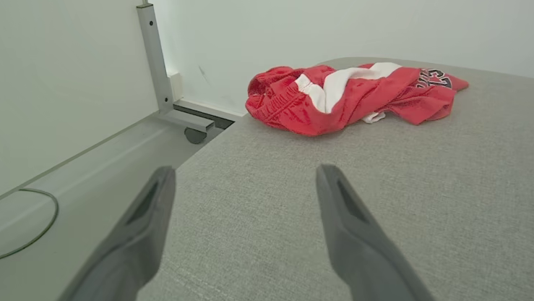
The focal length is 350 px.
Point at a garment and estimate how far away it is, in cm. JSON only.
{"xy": [307, 101], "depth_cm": 34.7}
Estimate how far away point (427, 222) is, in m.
0.26
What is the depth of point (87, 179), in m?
1.00
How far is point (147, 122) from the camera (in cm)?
109.9
